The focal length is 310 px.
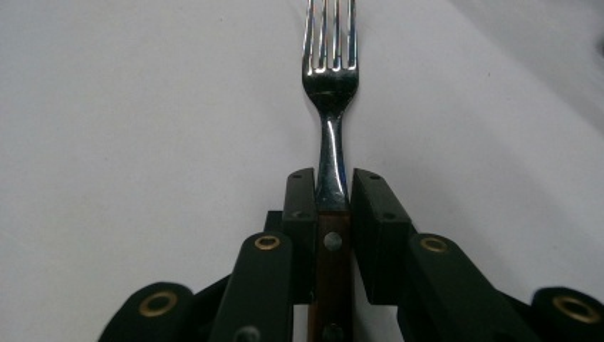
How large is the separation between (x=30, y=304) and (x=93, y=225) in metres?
0.030

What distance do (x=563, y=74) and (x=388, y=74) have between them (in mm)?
73

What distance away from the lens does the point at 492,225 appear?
4.19 inches

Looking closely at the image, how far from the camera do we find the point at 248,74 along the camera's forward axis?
0.135 meters

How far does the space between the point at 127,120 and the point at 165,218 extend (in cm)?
4.8

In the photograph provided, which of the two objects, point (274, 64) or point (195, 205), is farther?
point (274, 64)

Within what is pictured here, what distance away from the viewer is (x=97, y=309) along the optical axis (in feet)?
0.329

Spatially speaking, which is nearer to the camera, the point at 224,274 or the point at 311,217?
the point at 311,217

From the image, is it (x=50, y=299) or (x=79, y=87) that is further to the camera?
(x=79, y=87)

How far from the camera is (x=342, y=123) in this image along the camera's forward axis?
0.390 ft

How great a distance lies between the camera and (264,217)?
11.0 centimetres

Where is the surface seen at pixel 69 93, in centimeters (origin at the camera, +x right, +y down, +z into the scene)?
(-10.2, -3.4, 13.5)

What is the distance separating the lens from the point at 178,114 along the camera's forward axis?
128 mm

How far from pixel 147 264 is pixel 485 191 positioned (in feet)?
0.399

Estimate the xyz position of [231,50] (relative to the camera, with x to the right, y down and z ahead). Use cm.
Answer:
(-3.2, -5.5, 14.1)

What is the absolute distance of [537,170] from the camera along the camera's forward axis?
114 millimetres

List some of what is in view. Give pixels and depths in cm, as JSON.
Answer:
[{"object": "fork", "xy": [328, 79], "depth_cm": 11.4}]

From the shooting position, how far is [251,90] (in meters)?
0.132
